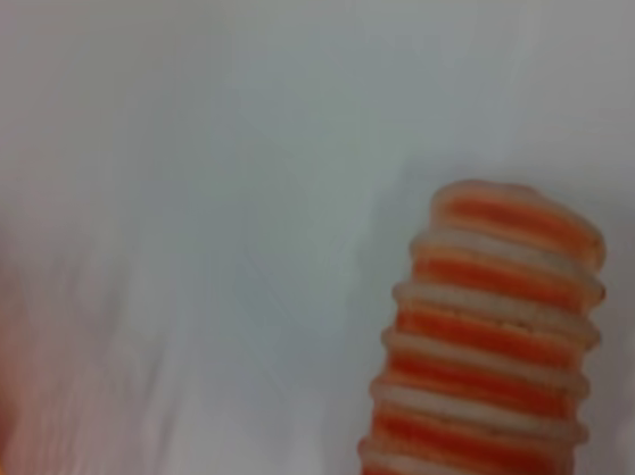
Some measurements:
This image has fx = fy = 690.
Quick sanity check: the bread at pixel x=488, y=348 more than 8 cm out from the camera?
Yes.

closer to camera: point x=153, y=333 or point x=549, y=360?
Point x=549, y=360.

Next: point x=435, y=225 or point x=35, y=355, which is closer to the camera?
Point x=435, y=225.

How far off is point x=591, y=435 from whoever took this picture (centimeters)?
21.7 cm.

